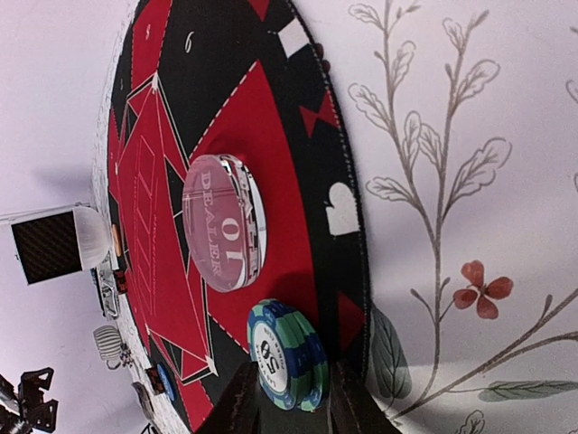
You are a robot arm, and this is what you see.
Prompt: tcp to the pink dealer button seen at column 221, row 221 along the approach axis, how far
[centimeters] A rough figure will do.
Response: 5

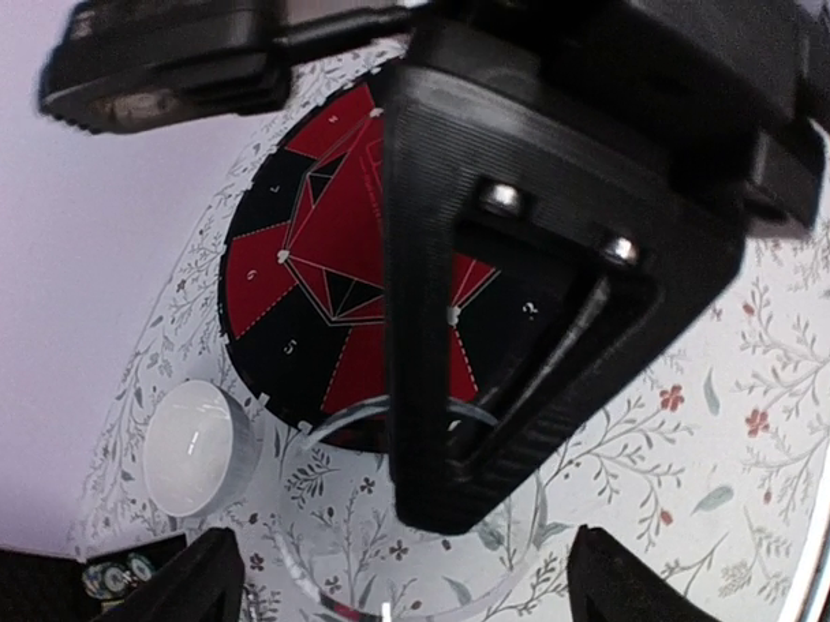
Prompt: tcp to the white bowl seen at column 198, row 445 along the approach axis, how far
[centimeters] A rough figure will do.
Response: 24

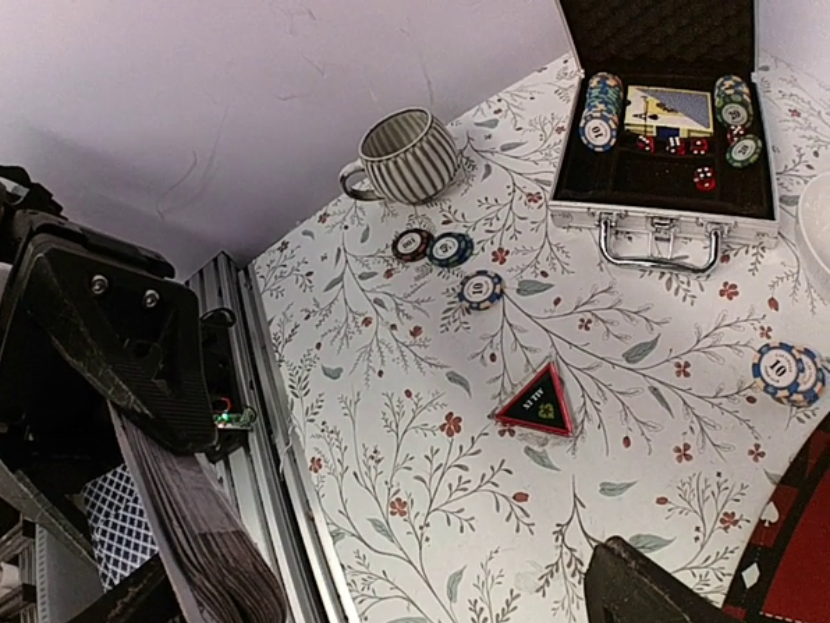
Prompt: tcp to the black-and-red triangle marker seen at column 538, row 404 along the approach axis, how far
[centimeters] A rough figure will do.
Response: 22

